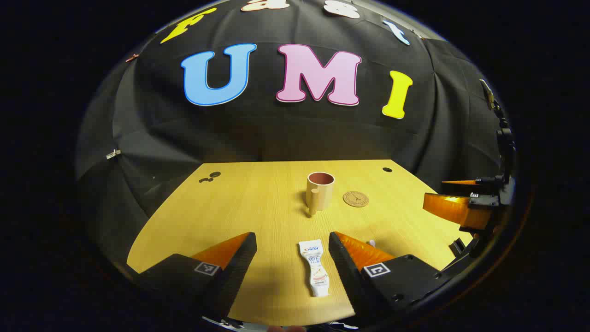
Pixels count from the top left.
Please tell me the depth of the round coaster at <355, 198> as seen from the camera. roughly 0.45 metres
What's the distance to the toothpaste at <315, 267> from the camera position? roughly 0.23 metres
Depth of pixel <210, 215> from the viewer? roughly 0.37 metres
the depth at the pale wooden desktop at <258, 203>? roughly 0.43 metres
Next, the distance between the pale wooden desktop at <258, 203> and pixel <315, 157>. roughly 0.42 metres
